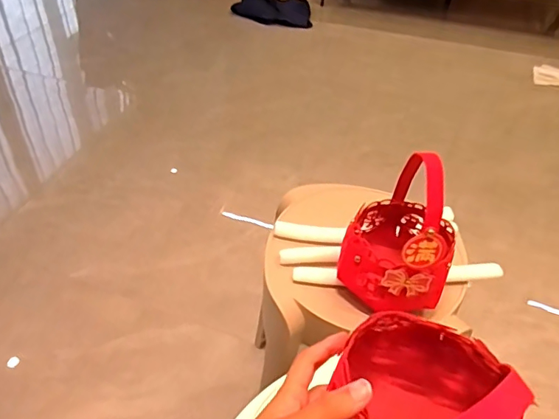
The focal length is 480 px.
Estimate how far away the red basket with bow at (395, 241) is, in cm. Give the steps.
Edge pixels: (414, 152), (414, 311)
Actual size ≈ 17.1 cm
Size in pixels = 311 - 152 = 159 px
Distance from the camera = focal length * actual size / size in pixels = 480 * 17.1 / 159 = 51.6 cm
